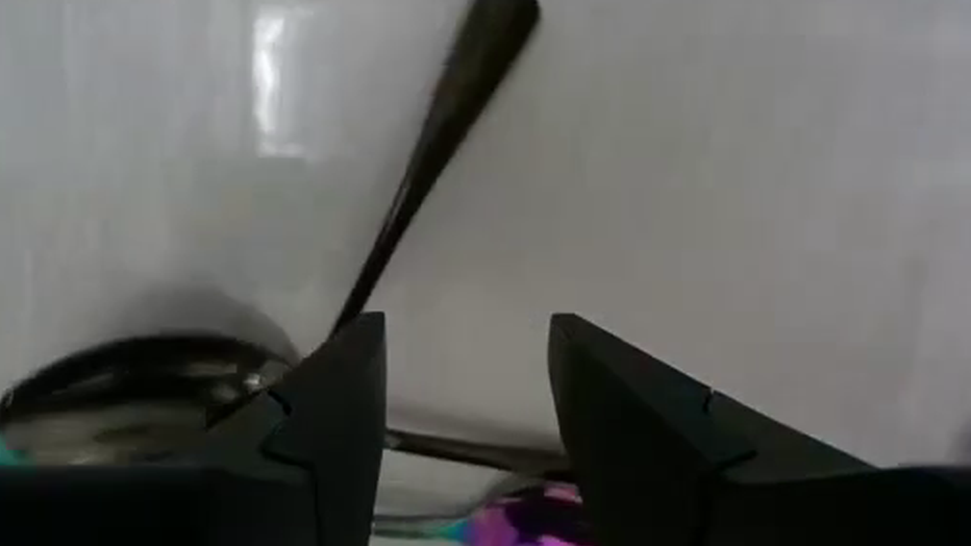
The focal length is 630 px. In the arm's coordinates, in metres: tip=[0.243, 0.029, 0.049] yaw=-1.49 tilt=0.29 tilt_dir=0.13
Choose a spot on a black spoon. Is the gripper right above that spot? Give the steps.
Black spoon: at (425, 170)
Where the gripper would land: (454, 294)
Error right in the image ~ -0.007 m
Error up in the image ~ 0.032 m
Image right, in the arm's axes = (cos(yaw), sin(yaw)) = (cos(-1.49), sin(-1.49)) = (0.081, -0.997)
Image up, in the arm's axes = (-sin(yaw), cos(yaw)) = (0.997, 0.081)
Move = error right * image right + error up * image up = -0.007 * (0.081, -0.997) + 0.032 * (0.997, 0.081) = (0.031, 0.010) m
New position = tip + move = (0.243, 0.029) + (0.031, 0.010) = (0.274, 0.039) m
Length of the move = sqrt(0.031**2 + 0.010**2) = 0.033 m
Lined up (within 0.02 m)? 0.033 >= 0.02, so no
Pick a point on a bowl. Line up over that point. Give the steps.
Bowl: at (147, 391)
Where the gripper would land: (454, 294)
Error right in the image ~ -0.078 m
Error up in the image ~ -0.024 m
Image right, in the arm's axes = (cos(yaw), sin(yaw)) = (cos(-1.49), sin(-1.49)) = (0.081, -0.997)
Image up, in the arm's axes = (-sin(yaw), cos(yaw)) = (0.997, 0.081)
Move = error right * image right + error up * image up = -0.078 * (0.081, -0.997) + (-0.024) * (0.997, 0.081) = (-0.030, 0.076) m
New position = tip + move = (0.243, 0.029) + (-0.030, 0.076) = (0.213, 0.105) m
Length of the move = sqrt((-0.030)**2 + 0.076**2) = 0.082 m
Already lined up (within 0.02 m)? 0.082 >= 0.02, so no
